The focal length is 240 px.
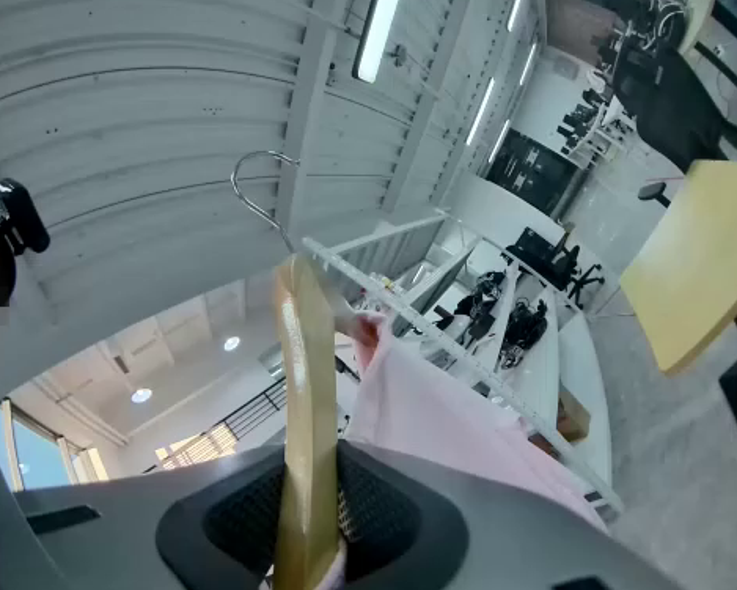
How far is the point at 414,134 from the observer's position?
2905mm

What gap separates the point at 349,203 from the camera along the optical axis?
2866 mm

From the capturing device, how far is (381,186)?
10.514ft

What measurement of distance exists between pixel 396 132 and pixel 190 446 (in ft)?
24.05

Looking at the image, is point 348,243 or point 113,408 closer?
point 348,243

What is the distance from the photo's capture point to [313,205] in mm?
2365

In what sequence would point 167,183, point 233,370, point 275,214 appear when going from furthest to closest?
point 233,370 → point 275,214 → point 167,183

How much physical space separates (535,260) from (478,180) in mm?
3570

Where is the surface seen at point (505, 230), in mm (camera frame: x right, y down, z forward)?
(3208, -1517, 5355)

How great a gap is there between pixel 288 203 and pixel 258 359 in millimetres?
5906

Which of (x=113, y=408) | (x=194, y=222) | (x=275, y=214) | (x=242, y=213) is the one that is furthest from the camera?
(x=113, y=408)

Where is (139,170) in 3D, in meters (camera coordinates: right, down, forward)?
(-1.248, -0.765, 0.896)

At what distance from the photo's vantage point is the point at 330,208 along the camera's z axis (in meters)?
2.62

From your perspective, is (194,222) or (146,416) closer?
(194,222)

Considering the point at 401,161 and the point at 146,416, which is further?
the point at 146,416

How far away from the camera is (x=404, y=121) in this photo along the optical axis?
273.1cm

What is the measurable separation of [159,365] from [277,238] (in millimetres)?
4782

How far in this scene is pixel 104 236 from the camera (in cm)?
87.5

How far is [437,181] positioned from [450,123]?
4.006ft

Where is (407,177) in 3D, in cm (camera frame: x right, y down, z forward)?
(58.0, -163.4, 322.6)

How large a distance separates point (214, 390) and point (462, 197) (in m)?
8.00

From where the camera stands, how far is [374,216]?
3.25m

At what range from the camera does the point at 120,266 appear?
103.4cm
